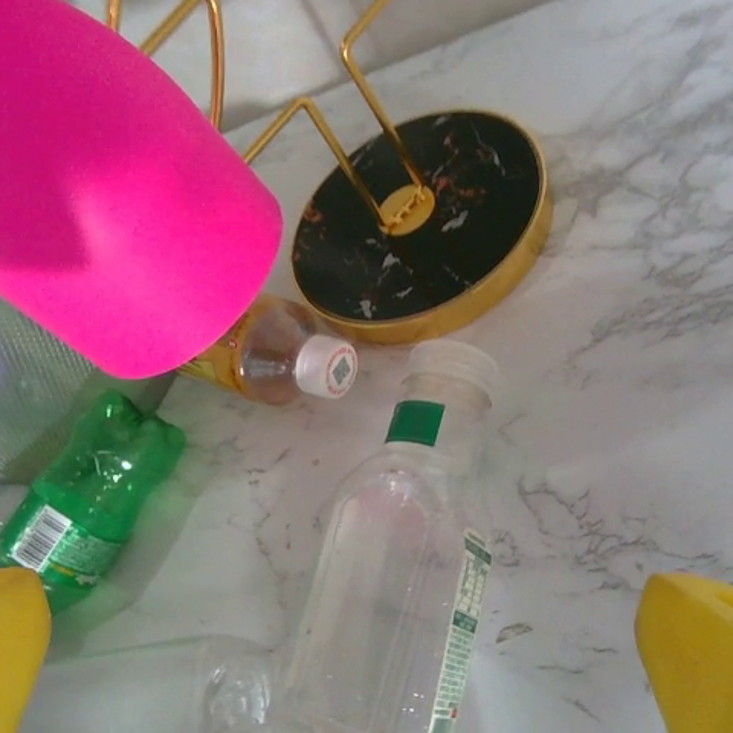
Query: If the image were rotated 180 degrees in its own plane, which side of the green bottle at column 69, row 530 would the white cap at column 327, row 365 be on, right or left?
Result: left
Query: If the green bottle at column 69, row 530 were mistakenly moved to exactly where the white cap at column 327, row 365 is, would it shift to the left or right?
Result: right
